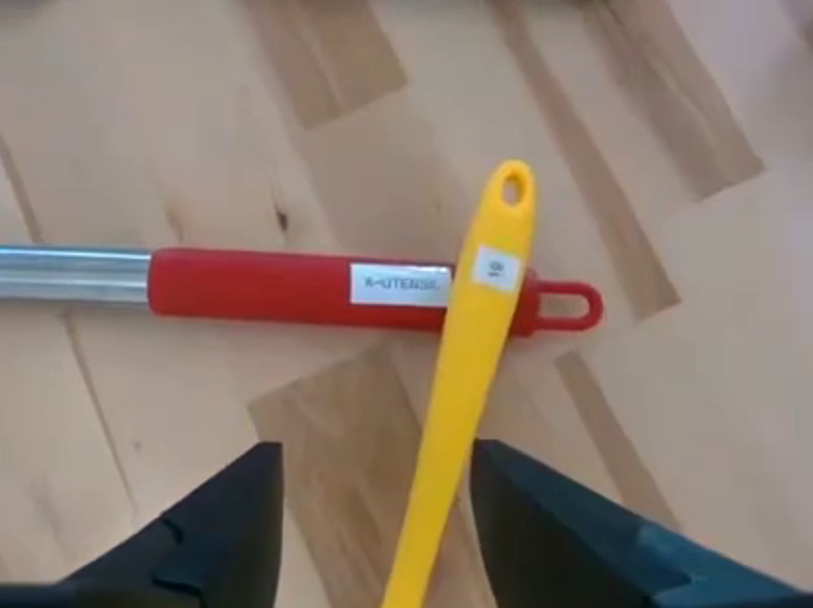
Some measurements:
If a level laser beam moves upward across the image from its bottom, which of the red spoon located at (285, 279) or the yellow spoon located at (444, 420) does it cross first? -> the yellow spoon
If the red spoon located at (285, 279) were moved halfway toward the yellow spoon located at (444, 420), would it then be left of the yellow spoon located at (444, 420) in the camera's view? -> yes
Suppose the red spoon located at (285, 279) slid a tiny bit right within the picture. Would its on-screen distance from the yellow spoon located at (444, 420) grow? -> no
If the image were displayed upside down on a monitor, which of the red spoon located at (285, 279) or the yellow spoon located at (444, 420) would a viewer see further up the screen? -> the yellow spoon
